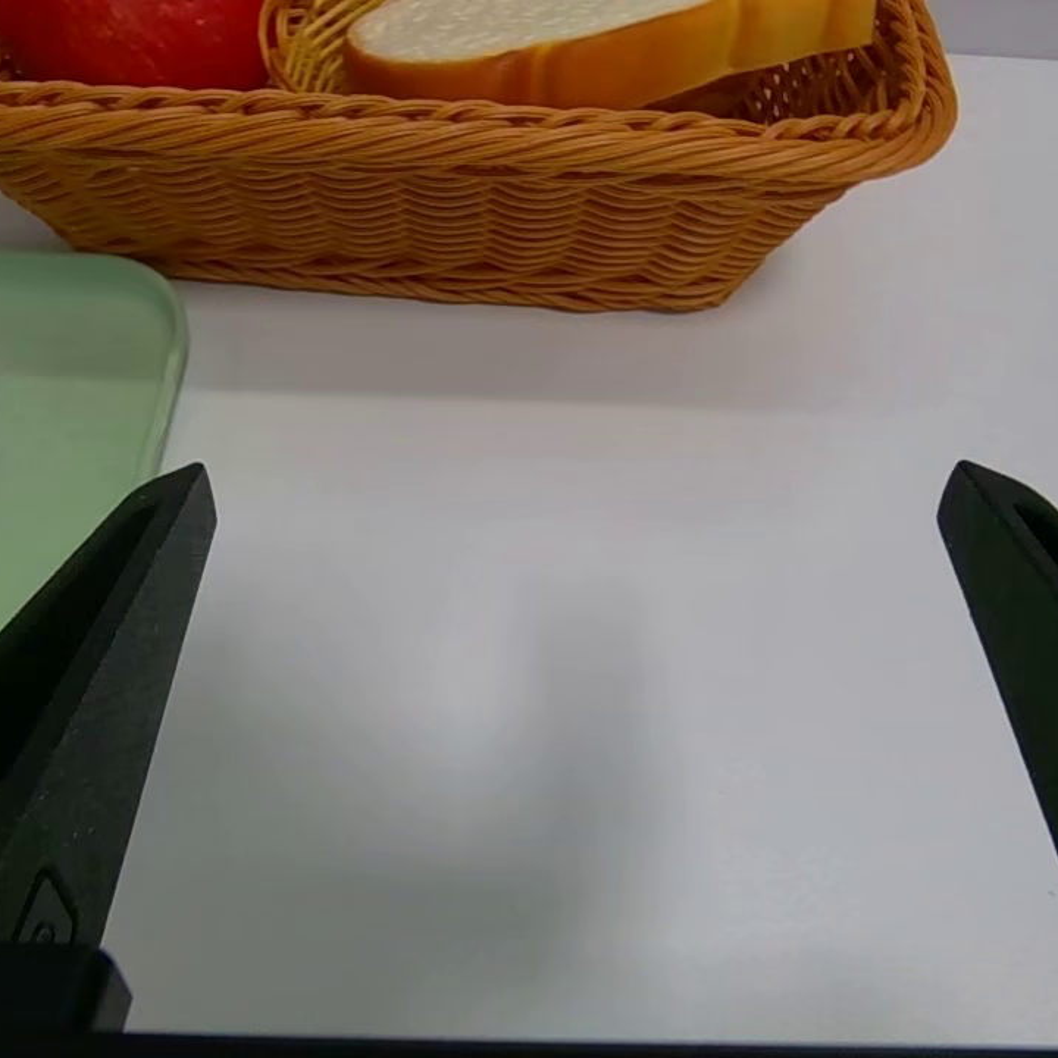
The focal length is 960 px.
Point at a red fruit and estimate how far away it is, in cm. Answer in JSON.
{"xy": [160, 53], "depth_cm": 27.0}
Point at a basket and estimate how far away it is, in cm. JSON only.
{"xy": [303, 188], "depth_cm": 26.3}
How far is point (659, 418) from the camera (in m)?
0.304
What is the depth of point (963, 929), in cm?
21.9
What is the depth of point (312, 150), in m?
0.232
